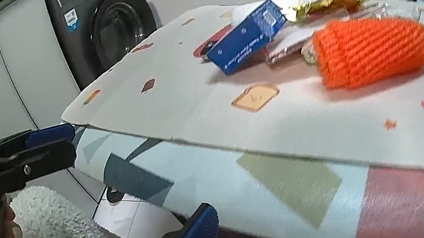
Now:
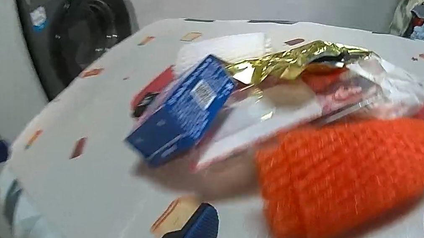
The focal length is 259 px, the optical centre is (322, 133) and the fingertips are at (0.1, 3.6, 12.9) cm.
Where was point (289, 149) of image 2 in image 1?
[336, 29]
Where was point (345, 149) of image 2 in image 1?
[372, 29]
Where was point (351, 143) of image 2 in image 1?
[375, 27]
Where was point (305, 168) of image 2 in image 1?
[348, 37]
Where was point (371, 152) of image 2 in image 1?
[390, 31]
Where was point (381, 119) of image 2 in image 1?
[392, 23]
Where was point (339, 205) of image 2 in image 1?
[371, 58]
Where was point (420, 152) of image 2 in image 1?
[421, 35]
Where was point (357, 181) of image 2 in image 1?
[382, 45]
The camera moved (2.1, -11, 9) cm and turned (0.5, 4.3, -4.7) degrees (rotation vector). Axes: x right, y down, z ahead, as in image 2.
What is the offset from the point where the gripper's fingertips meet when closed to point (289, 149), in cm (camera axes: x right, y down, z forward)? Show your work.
Match in image 1: (336, 29)
Lens distortion: too large to triangulate
Depth by eye ≈ 14.6 cm
Right of the camera = (x − centre x) × depth / focal length = (289 − 322) × 14.6 / 259 = -1.9 cm
Down from the camera = (y − centre y) × depth / focal length = (149 − 133) × 14.6 / 259 = 0.9 cm
Offset = (right, down, depth) − fingertips = (-1.9, 0.9, 14.6) − (0.1, 3.6, 12.9) = (-2.0, -2.7, 1.7) cm
Between the fingers? no
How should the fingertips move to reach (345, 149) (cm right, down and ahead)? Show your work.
Match in image 1: (372, 29)
Lens distortion: too large to triangulate
Depth by eye ≈ 15.0 cm
Right of the camera = (x − centre x) × depth / focal length = (345 − 322) × 15.0 / 259 = 1.3 cm
Down from the camera = (y − centre y) × depth / focal length = (149 − 133) × 15.0 / 259 = 0.9 cm
Offset = (right, down, depth) − fingertips = (1.3, 0.9, 15.0) − (0.1, 3.6, 12.9) = (1.2, -2.7, 2.1) cm
Between the fingers? no
